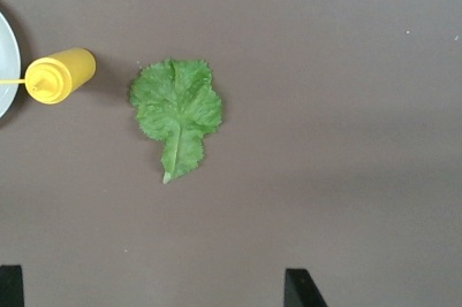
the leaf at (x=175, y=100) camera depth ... 57.9cm
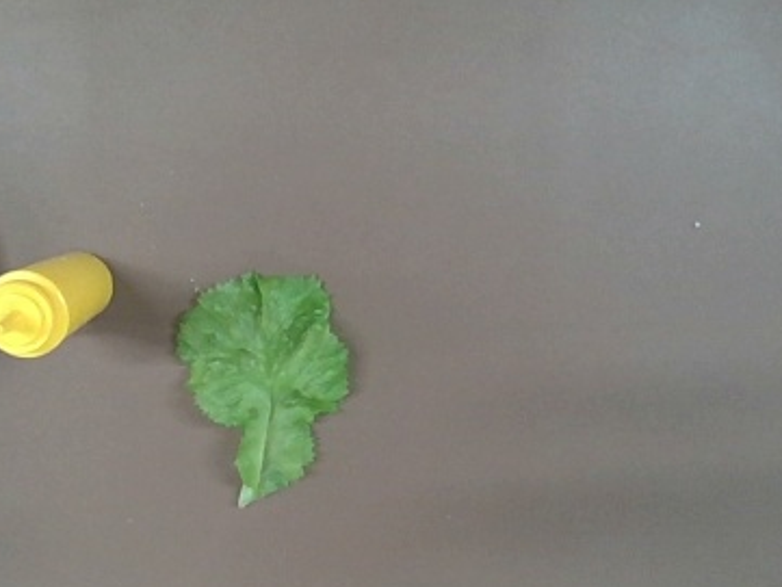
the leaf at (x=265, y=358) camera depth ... 58.2cm
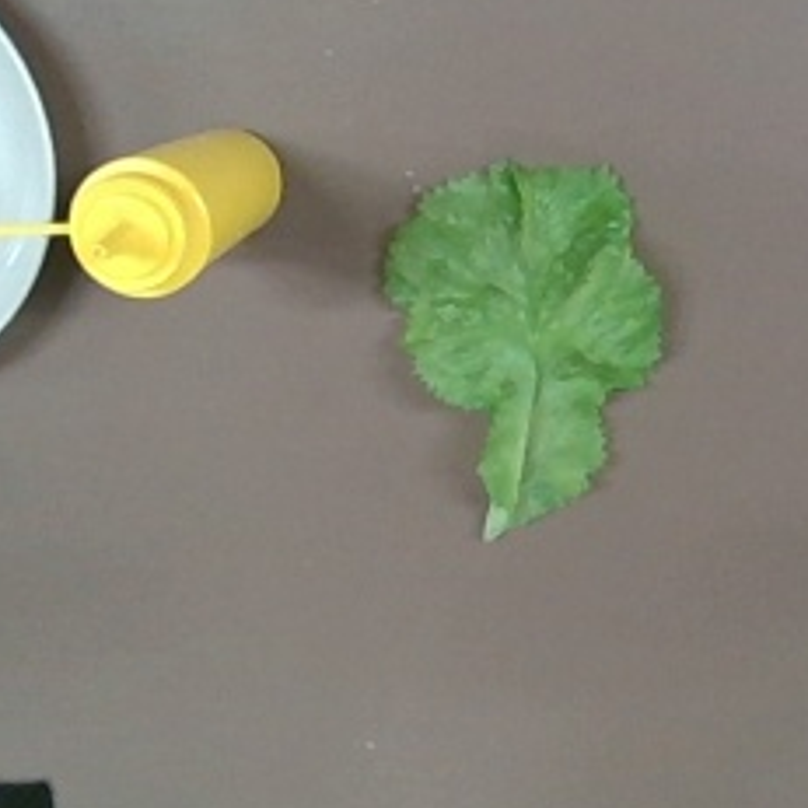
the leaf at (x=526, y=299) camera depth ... 58.3cm
